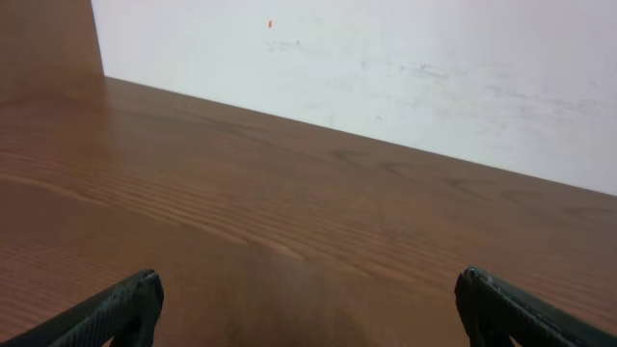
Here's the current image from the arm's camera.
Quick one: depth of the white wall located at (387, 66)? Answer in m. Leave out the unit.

0.550

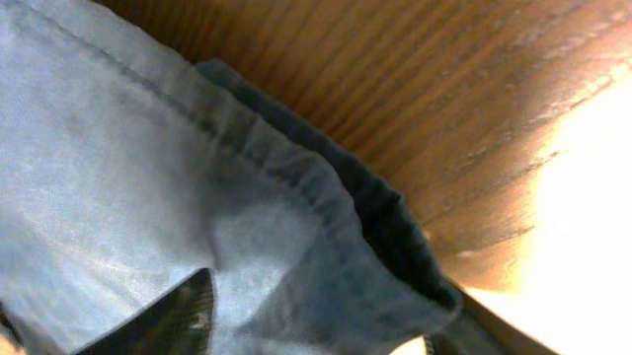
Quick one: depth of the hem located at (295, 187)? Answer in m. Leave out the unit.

0.089

